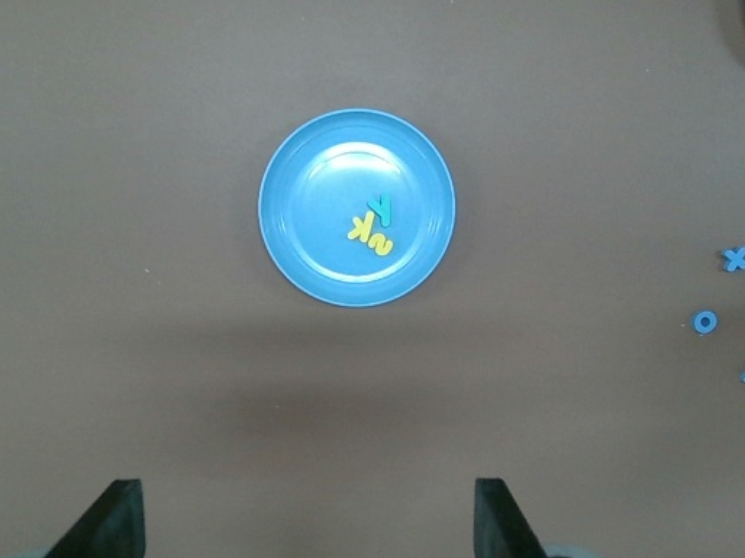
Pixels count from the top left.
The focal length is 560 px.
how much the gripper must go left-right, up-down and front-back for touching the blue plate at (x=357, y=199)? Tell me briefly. Looks like 0.021 meters right, 0.107 meters up and 0.426 meters forward.
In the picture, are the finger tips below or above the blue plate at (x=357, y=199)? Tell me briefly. The finger tips appear below the blue plate at (x=357, y=199) in the picture.
